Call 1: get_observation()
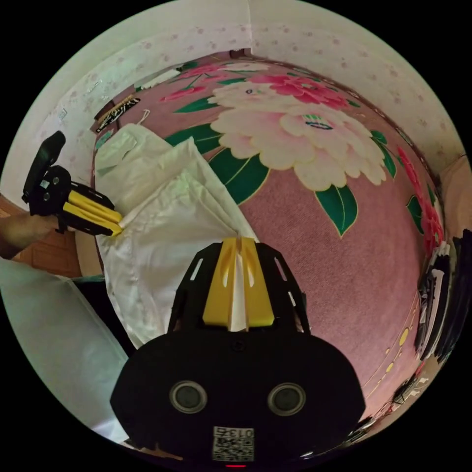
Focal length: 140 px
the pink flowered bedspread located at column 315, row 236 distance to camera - 268 mm.
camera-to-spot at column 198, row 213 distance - 268 mm.
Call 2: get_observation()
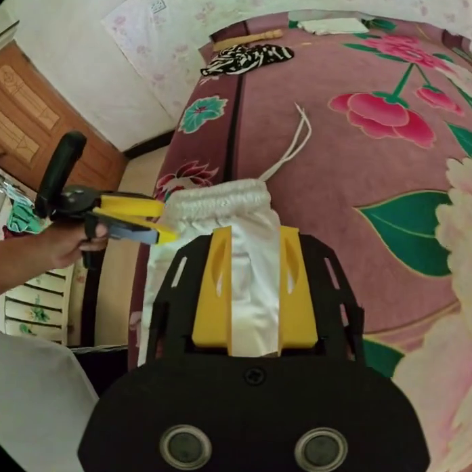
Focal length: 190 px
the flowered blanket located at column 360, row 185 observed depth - 306 mm.
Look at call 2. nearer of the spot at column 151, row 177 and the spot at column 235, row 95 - The spot at column 235, row 95.
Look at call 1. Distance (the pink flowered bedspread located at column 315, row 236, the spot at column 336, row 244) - 60 mm.
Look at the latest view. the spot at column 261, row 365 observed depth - 48 mm.
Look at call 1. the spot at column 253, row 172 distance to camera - 300 mm.
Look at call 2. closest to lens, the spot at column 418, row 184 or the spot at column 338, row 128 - The spot at column 418, row 184.
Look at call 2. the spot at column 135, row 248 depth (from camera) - 1847 mm.
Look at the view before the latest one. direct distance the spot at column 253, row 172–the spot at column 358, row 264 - 335 mm.
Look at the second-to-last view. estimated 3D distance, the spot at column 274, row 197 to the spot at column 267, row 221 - 60 mm.
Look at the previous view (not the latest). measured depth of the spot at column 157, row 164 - 299 mm.
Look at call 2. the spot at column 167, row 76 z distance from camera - 1302 mm.
